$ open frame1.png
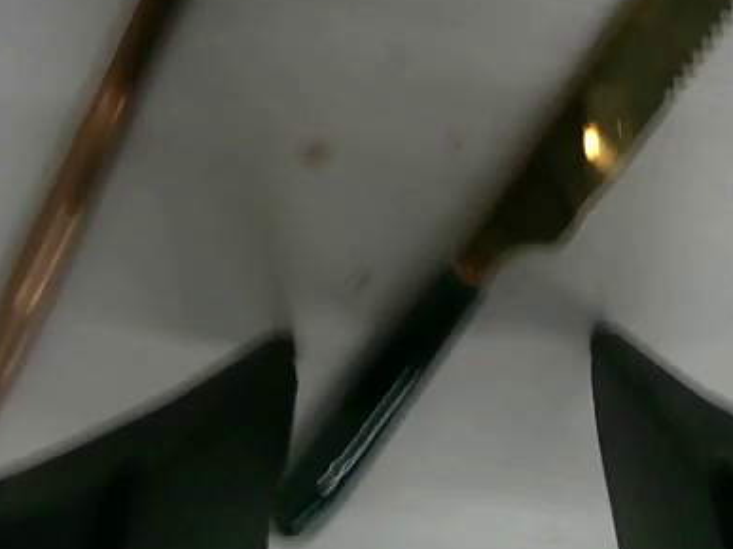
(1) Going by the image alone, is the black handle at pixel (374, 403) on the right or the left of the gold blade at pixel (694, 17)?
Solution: Left
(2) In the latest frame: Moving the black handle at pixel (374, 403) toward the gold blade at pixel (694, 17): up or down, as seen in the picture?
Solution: Up
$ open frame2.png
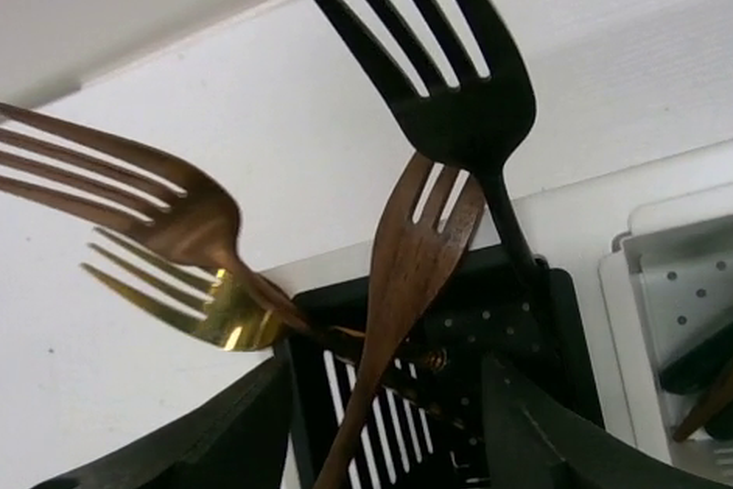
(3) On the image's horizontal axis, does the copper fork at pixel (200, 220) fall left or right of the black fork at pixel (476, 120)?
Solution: Left
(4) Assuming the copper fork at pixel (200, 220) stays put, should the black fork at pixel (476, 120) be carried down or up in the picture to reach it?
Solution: Down
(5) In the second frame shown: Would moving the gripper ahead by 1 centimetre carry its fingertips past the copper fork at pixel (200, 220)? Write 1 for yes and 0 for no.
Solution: 0
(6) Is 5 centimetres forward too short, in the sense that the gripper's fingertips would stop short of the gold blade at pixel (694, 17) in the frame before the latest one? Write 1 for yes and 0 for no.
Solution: 0
